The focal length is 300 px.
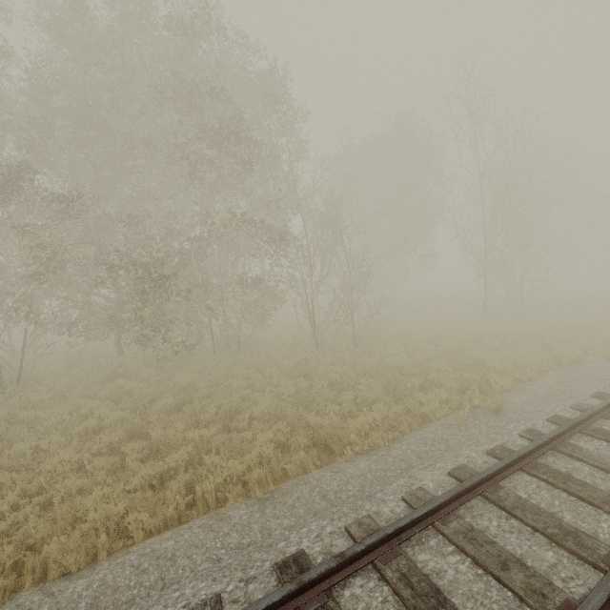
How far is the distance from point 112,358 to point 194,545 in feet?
43.9

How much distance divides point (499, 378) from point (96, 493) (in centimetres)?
1068

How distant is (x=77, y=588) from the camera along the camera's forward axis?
362 cm

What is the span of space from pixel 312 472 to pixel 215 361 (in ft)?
28.4

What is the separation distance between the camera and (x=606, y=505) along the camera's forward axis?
13.0 feet

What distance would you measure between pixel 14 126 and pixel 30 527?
559 inches

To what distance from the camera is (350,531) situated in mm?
3867

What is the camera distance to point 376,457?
576 cm

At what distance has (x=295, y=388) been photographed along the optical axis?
1007cm

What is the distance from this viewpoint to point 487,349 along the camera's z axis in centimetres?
1330

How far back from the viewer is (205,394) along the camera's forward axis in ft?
31.7

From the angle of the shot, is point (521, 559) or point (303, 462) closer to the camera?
point (521, 559)

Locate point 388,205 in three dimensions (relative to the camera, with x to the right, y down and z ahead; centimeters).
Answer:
(663, -792, 2425)

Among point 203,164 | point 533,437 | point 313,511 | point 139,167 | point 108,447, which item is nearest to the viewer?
point 313,511

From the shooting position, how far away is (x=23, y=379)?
11.9 meters

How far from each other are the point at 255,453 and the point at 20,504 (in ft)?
14.2

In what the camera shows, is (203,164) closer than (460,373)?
No

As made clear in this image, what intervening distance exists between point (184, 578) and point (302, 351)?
10.4 meters

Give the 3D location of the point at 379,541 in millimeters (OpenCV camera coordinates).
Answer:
(866, 2742, 3531)

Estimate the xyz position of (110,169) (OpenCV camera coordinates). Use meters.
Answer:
(-8.25, -5.75, 12.91)

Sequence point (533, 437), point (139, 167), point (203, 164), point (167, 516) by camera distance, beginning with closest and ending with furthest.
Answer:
1. point (167, 516)
2. point (533, 437)
3. point (203, 164)
4. point (139, 167)

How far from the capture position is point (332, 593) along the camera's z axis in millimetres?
3191

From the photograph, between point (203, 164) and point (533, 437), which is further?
point (203, 164)
